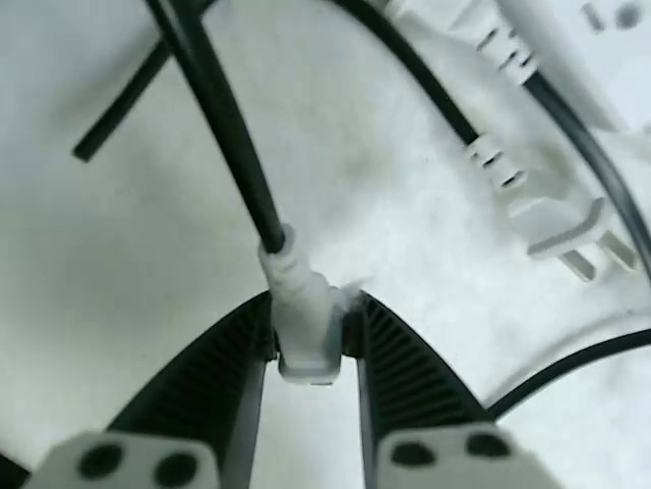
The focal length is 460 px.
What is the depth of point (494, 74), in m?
0.123
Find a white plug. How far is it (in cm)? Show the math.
Location: (552, 211)
Edge pixels: (528, 254), (567, 178)
Size in pixels = sqrt((567 - 528)^2 + (254 - 178)^2) = 85 px
Real size: about 2.3 cm
Distance from the camera = focal length * real size / size in pixels = 460 * 2.3 / 85 = 12.4 cm
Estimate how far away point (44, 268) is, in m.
0.142
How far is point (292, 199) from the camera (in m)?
0.134
